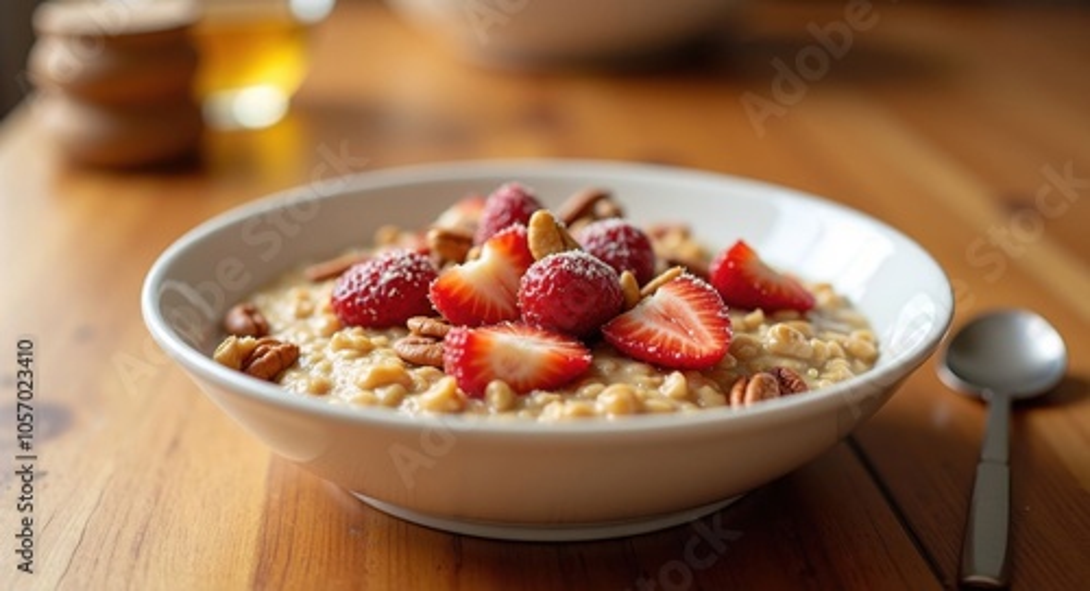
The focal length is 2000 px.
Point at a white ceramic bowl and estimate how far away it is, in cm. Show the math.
Pixel: (515, 450)
Edge pixels: (155, 339), (927, 352)
Size in the image = sqrt((927 - 155)**2 + (352 - 339)**2) = 772 px
Actual size ~ 16.8 cm
Distance from the camera = focal length * actual size / size in the image = 2000 * 16.8 / 772 = 43.5 cm
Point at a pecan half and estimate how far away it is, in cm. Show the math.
Pixel: (256, 356)
Edge pixels: (212, 354), (297, 358)
Size in the image = sqrt((297 - 212)**2 + (358 - 354)**2) = 85 px
Actual size ~ 2.0 cm
Distance from the camera = focal length * actual size / size in the image = 2000 * 2.0 / 85 = 47.1 cm
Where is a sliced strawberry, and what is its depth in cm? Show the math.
Pixel: (513, 358)
Edge pixels: (443, 356), (589, 360)
Size in the image = sqrt((589 - 443)**2 + (360 - 356)**2) = 146 px
Actual size ~ 3.3 cm
Distance from the camera = focal length * actual size / size in the image = 2000 * 3.3 / 146 = 45.2 cm
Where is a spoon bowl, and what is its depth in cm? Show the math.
Pixel: (1006, 356)
Edge pixels: (942, 360), (1064, 352)
Size in the image = sqrt((1064 - 942)**2 + (360 - 352)**2) = 122 px
Actual size ~ 3.3 cm
Distance from the camera = focal length * actual size / size in the image = 2000 * 3.3 / 122 = 54.1 cm
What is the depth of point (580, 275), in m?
0.462
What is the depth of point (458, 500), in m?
0.427
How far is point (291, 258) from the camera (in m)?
0.561
